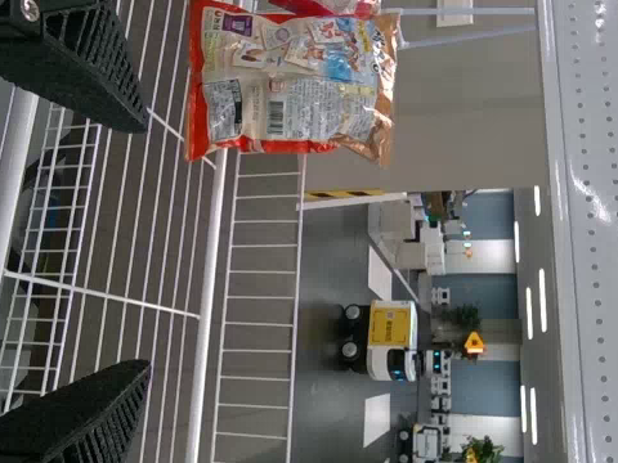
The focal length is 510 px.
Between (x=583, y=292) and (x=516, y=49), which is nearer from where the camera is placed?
(x=583, y=292)

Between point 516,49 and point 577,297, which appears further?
point 516,49

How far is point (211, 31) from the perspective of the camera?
1.655 feet

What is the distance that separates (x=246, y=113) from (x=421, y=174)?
1695mm

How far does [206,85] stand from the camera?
0.499 m

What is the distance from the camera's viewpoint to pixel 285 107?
1.619 ft

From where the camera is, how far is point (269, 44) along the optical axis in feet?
1.666

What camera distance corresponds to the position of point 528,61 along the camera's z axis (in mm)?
1570

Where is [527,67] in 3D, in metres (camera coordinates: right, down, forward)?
(0.690, -0.522, 1.569)

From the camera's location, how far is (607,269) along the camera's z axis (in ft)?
1.408

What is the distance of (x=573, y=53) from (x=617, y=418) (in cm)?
34.7

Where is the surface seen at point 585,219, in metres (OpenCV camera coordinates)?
(0.252, -0.011, 0.446)

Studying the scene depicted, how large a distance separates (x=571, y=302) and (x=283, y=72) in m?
0.337

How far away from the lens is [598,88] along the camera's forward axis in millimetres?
475

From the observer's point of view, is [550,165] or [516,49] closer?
[550,165]

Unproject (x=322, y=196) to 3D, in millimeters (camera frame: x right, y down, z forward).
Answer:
(68, -171, 2475)

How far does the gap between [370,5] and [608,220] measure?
1.121ft

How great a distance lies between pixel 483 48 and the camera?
1.621 m

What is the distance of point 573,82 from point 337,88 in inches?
9.11

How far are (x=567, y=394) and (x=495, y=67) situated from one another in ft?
4.644

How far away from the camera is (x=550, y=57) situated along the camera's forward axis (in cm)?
49.5
